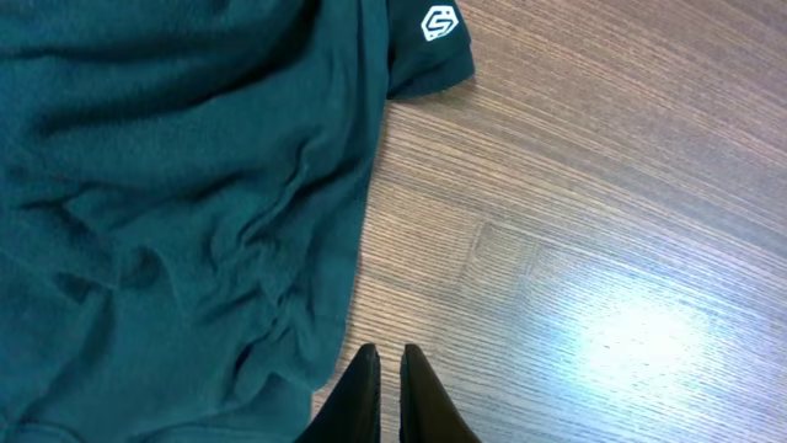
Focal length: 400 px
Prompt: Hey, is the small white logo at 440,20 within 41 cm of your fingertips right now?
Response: yes

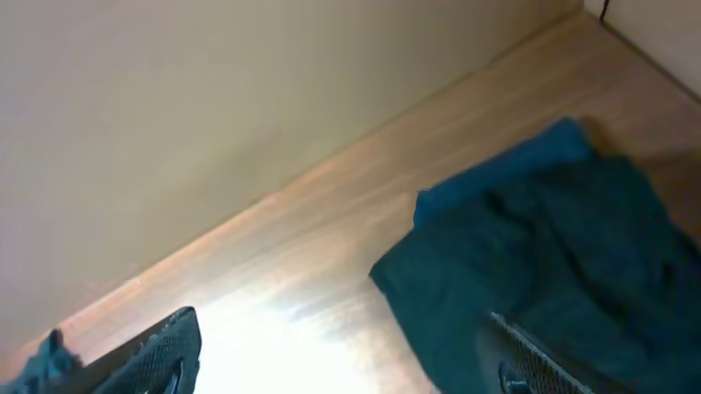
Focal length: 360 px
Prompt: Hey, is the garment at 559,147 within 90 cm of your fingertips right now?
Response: yes

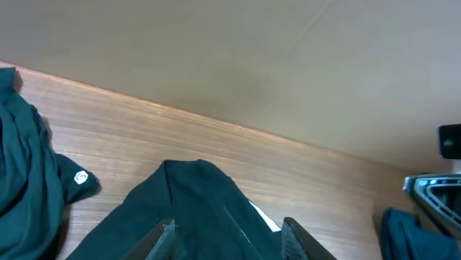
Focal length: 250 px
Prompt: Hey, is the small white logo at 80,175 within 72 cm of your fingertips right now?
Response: yes

